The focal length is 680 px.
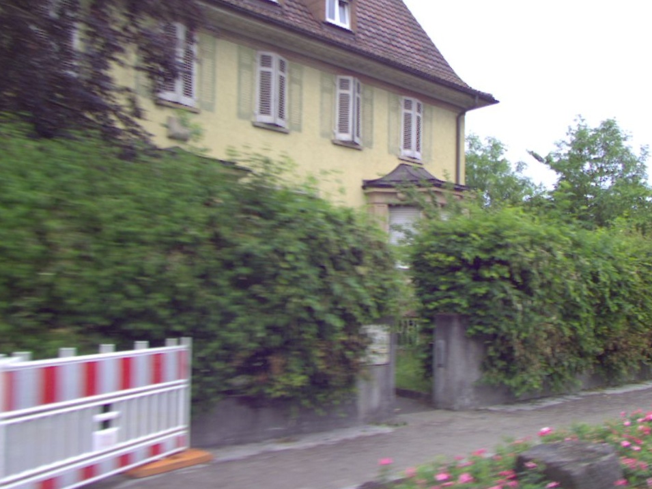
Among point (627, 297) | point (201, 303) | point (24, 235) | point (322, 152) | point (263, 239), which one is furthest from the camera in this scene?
point (322, 152)

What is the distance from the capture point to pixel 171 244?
591 centimetres

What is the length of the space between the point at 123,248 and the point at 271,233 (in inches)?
61.6

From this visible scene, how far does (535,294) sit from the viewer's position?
940 cm

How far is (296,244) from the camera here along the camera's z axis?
677 cm

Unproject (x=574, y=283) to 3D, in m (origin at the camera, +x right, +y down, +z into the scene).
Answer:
(3.68, 0.56, 10.03)

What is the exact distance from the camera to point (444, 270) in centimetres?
984

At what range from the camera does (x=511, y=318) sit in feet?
30.4

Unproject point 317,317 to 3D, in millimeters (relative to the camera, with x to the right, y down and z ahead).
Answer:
(-88, 712, 6857)

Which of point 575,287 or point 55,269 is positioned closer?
point 55,269

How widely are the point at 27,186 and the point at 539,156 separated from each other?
2198 cm

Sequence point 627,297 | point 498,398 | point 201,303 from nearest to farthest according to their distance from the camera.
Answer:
point 201,303 → point 498,398 → point 627,297

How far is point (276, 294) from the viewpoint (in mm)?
6541

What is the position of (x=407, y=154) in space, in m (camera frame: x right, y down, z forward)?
(2.27, -2.41, 19.18)

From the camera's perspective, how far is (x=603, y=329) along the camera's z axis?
11.1 meters

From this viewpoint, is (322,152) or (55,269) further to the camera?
(322,152)

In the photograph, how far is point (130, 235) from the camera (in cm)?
572

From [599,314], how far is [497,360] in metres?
2.69

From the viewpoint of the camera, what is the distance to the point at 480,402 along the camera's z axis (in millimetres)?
9522

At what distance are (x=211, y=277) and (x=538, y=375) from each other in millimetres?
5380

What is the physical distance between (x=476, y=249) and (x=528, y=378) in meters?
2.13

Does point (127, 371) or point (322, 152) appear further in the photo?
point (322, 152)

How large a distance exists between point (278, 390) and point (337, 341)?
0.78 metres
